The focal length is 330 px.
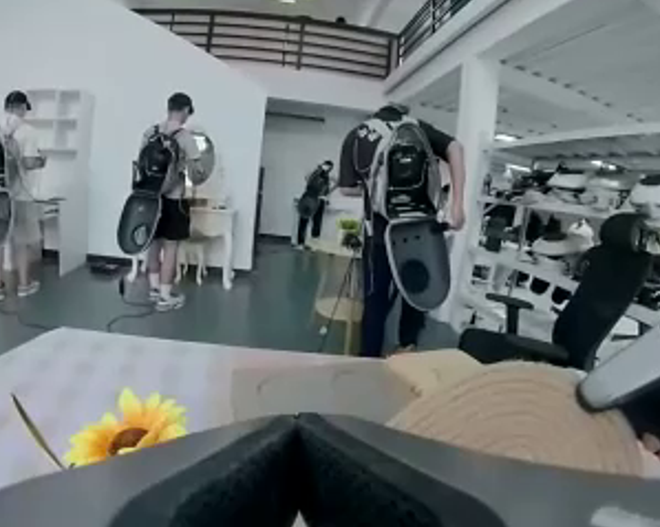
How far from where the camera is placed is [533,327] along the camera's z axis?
86.83 inches

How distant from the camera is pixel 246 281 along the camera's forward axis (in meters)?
3.414

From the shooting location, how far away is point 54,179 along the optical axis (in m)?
2.704

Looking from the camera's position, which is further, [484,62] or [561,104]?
[561,104]

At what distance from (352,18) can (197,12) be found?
4.263m

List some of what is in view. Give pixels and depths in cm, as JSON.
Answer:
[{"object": "disc", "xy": [535, 415], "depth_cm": 19.2}]

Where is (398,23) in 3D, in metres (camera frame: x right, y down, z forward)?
(1.631, -5.370, 6.431)

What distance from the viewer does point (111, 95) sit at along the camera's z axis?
280.2 centimetres

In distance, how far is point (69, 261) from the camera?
108.45 inches

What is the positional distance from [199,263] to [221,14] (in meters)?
3.875

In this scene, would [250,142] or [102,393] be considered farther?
[250,142]

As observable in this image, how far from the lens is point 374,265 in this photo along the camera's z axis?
5.663ft

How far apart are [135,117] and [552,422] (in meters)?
3.843

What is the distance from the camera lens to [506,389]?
0.681 ft

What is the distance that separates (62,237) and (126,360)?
309.5 centimetres

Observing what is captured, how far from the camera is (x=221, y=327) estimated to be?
2.322m

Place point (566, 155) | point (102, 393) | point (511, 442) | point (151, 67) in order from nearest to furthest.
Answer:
point (511, 442), point (102, 393), point (566, 155), point (151, 67)

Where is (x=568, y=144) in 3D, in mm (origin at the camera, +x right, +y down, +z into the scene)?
(1546, -747, 1849)
